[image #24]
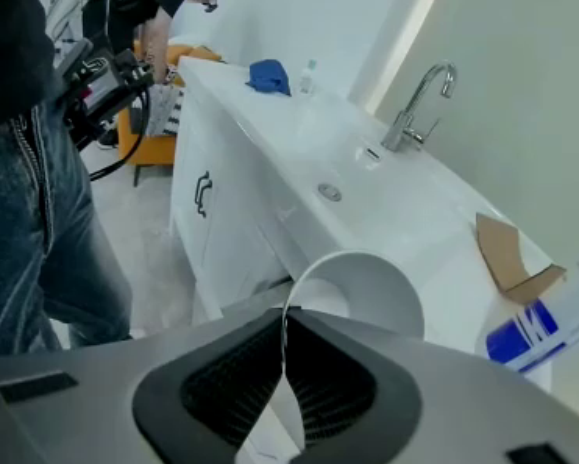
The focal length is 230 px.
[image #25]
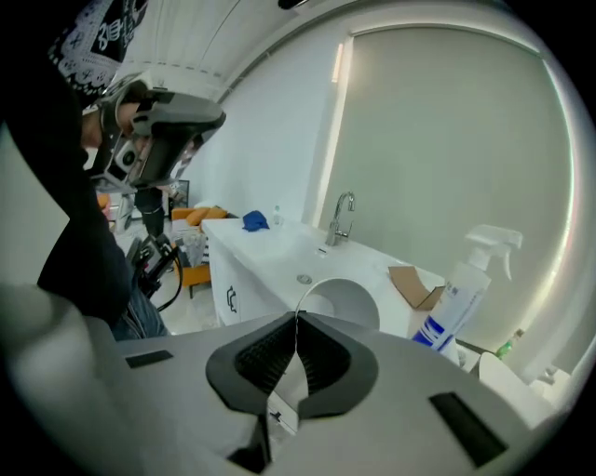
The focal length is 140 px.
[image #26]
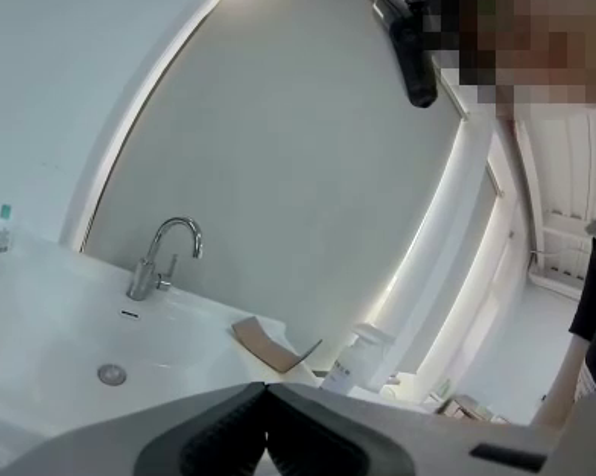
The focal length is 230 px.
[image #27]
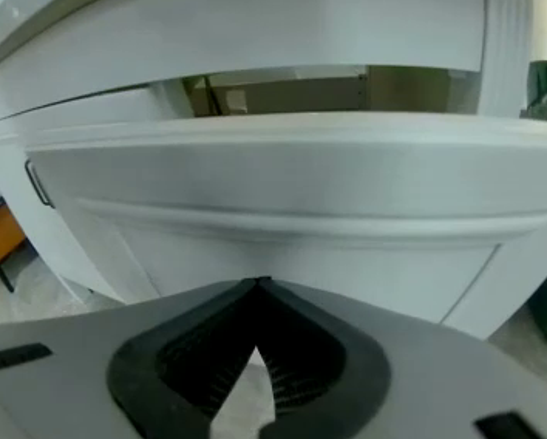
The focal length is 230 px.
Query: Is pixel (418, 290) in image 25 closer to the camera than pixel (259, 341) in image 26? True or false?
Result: True
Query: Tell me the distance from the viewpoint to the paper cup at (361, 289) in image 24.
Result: Around 0.134 metres
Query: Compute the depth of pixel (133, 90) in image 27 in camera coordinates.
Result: Around 0.186 metres
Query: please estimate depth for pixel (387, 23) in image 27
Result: Around 0.117 metres
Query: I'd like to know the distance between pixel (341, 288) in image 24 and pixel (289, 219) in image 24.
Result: Around 0.144 metres
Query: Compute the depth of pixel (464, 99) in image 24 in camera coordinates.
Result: Around 0.567 metres
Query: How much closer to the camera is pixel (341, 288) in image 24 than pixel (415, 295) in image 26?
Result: 1.208 metres
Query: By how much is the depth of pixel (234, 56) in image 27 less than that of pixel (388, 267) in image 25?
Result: 0.362 metres
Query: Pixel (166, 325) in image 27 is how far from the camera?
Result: Around 0.070 metres
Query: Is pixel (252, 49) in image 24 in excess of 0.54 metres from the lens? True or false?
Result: True
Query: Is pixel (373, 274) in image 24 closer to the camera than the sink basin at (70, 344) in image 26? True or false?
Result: True
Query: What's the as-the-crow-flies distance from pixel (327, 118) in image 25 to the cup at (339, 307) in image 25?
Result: Around 1.020 metres
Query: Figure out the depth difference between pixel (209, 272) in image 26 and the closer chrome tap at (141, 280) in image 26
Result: Around 0.340 metres
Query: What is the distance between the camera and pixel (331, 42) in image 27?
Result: Around 0.134 metres
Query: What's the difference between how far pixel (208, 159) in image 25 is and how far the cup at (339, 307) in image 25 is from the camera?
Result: Around 2.080 metres
